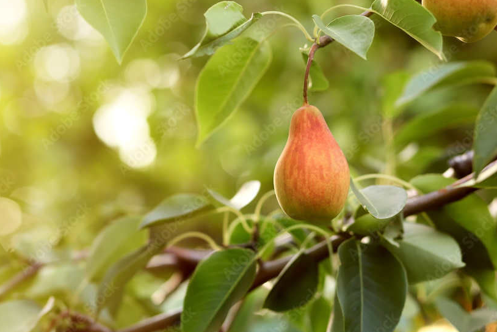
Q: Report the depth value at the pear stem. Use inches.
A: 15.7
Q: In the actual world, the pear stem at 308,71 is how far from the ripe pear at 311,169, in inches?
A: 2.5
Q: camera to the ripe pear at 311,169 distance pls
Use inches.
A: 15.6
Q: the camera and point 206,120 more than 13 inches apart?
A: yes
